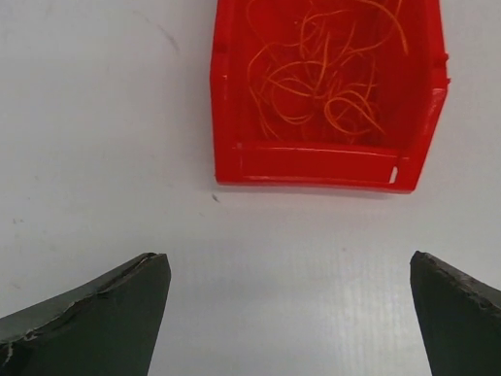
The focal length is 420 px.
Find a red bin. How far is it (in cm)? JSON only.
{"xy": [342, 71], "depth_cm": 27.6}
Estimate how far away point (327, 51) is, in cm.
28.2
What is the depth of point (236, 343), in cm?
26.1
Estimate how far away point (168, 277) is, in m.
0.152
